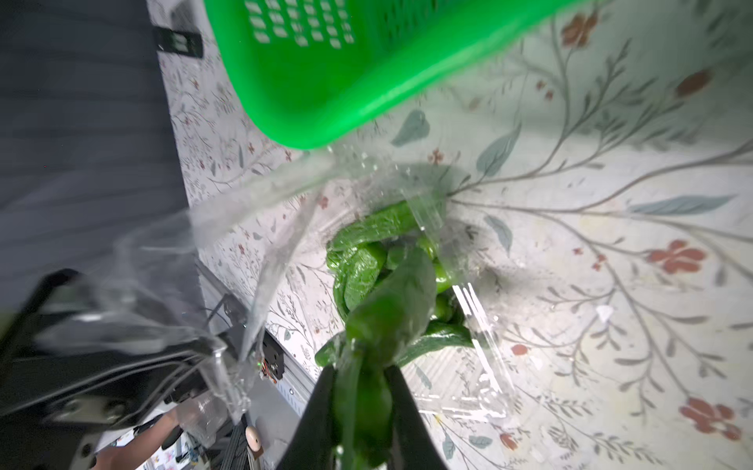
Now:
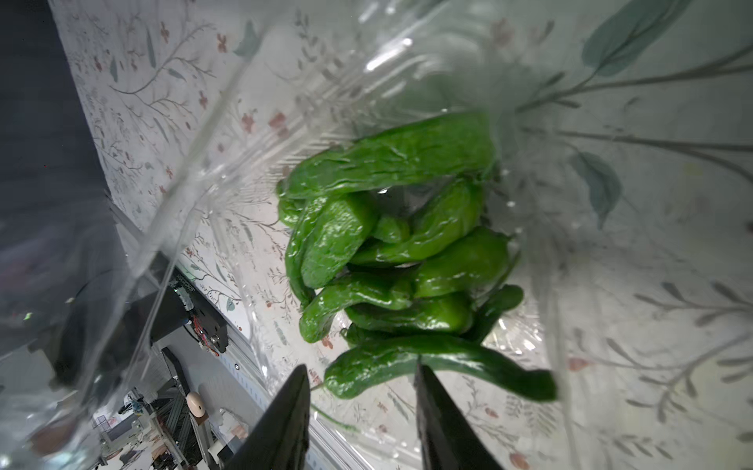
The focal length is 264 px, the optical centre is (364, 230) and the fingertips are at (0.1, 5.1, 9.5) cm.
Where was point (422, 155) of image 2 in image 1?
[401, 219]
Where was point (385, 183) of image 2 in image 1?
[384, 236]
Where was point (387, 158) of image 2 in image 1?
[383, 223]
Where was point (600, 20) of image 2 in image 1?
[480, 151]
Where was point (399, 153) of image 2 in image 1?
[389, 220]
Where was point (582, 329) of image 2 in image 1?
[517, 323]
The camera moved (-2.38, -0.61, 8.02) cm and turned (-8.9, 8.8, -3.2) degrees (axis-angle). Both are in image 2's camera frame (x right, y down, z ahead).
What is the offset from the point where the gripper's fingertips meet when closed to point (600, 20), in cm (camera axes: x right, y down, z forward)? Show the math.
Match in image 1: (480, 151)
Lens distortion: small
With the camera's turn undone = (480, 151) rotated by (8.9, -8.8, 3.2) degrees = (445, 115)
Parallax in x = 445 − 600 = -155 px
Pixels from centre = 445 − 364 = 81 px
Depth = (focal length × move right − pixels from centre × move ahead) ÷ parallax = (264 × (-2.38) − 81 × 8.02) ÷ (-155) = (-628.32 − 649.62) ÷ (-155) = -1277.94 ÷ (-155) = 8.2 cm
Right of the camera ≈ 7.3 cm
Down from the camera ≈ -6.2 cm
From the fingertips = (right, down, depth) − fingertips = (7.3, -6.2, 8.2) − (0.1, 5.1, 9.5) = (7.2, -11.3, -1.3) cm
Would the fingertips close on that exact spot? no
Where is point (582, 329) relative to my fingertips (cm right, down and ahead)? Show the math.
Match in image 1: (517, 323)
Lens distortion: small
With the camera's turn undone = (517, 323) rotated by (8.9, -8.8, 3.2) degrees = (458, 281)
Parallax in x = 458 − 582 = -124 px
Pixels from centre = 458 − 364 = 94 px
Depth = (focal length × move right − pixels from centre × move ahead) ÷ parallax = (264 × (-2.38) − 94 × 8.02) ÷ (-124) = (-628.32 − 753.88) ÷ (-124) = -1382.2 ÷ (-124) = 11.1 cm
Right of the camera ≈ 9.2 cm
Down from the camera ≈ 3.9 cm
From the fingertips = (right, down, depth) − fingertips = (9.2, 3.9, 11.1) − (0.1, 5.1, 9.5) = (9.1, -1.2, 1.6) cm
Would the fingertips close on that exact spot? no
